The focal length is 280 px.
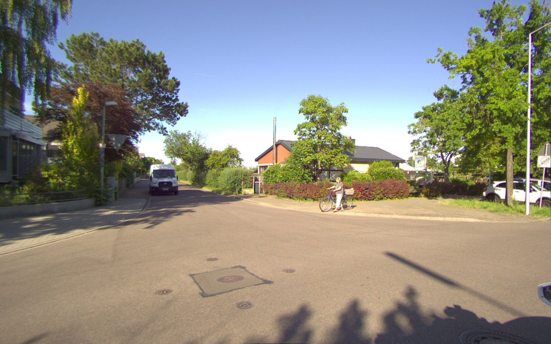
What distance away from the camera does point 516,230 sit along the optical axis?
346 inches

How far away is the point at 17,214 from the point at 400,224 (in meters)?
12.3

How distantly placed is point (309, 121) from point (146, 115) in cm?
1457

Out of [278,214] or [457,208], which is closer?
[278,214]

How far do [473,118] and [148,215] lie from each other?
16.8 metres

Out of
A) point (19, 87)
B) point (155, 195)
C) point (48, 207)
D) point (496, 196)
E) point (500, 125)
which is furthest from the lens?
point (155, 195)

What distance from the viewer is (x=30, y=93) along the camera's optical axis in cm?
910

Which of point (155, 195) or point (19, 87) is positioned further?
point (155, 195)

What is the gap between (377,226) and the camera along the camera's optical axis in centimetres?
887

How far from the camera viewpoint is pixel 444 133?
1507cm

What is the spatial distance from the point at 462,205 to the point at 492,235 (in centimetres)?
858

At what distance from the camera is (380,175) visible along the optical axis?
22.3m

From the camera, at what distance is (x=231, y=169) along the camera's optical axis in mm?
24554

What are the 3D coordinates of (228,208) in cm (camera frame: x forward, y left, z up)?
(1236, 215, -144)

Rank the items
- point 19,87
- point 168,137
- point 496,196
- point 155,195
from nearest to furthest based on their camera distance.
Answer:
point 19,87, point 496,196, point 155,195, point 168,137

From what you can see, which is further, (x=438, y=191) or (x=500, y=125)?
(x=438, y=191)

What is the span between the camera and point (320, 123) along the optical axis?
23214mm

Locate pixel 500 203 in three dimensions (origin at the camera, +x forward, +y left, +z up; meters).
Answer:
(15.49, -12.20, -1.56)

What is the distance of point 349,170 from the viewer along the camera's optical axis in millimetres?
21796

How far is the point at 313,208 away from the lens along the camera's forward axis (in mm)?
13963

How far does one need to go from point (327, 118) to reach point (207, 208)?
1372 cm

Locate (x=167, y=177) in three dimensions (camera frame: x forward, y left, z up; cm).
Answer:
(2210, 865, -27)

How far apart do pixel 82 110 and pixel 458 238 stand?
16338 millimetres
